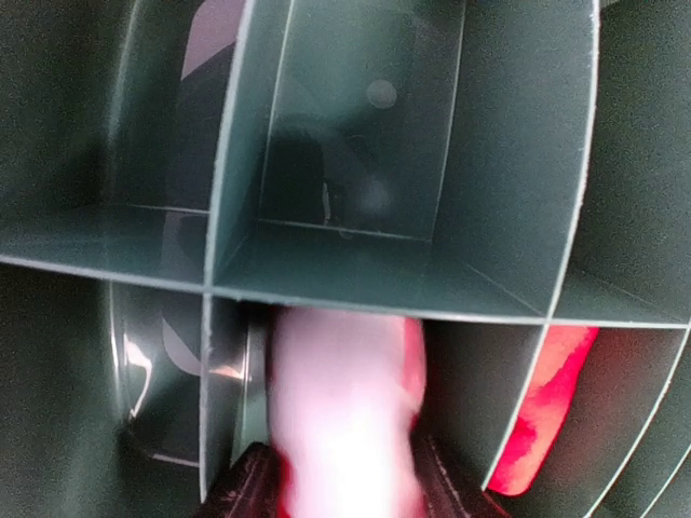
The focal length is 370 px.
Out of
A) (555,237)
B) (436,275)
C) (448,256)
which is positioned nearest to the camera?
(555,237)

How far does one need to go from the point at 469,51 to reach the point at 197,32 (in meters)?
0.090

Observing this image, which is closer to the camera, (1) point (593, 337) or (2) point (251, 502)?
(2) point (251, 502)

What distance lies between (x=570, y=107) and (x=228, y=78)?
0.321 feet

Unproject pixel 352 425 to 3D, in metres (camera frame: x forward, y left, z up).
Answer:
(0.073, -0.003, -0.035)

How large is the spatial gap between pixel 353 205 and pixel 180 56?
7.7 cm

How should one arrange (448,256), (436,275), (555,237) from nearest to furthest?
(555,237) < (436,275) < (448,256)

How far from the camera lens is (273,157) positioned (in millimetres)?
114

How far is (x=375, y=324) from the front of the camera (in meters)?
0.080

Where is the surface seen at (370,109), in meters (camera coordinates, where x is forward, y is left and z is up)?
(0.113, -0.011, 0.049)

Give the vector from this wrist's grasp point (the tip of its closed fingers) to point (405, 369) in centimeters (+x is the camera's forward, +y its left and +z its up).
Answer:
(-1.0, -1.3, 2.7)

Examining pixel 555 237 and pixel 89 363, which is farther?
pixel 89 363

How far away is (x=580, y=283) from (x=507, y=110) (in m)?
0.055

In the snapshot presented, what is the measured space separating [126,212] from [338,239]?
67 millimetres

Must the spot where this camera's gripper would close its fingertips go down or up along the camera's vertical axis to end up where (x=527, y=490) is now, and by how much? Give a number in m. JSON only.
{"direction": "down", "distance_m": 0.038}

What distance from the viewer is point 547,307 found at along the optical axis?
0.061 m

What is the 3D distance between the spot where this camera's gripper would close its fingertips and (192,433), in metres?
0.083

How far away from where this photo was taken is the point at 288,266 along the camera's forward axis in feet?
0.240

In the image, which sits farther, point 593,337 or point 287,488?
point 593,337

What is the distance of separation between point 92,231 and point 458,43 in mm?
127

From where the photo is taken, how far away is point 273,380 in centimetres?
8.3

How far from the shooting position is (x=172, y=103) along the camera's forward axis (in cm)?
10.6

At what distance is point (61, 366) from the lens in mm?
96

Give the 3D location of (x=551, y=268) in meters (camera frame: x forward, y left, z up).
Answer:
(0.061, -0.040, -0.001)

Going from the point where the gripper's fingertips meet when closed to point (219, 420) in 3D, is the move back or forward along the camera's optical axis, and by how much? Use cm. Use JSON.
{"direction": "back", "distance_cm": 1.9}

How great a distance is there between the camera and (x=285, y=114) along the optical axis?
0.365 feet

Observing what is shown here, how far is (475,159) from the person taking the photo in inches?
3.85
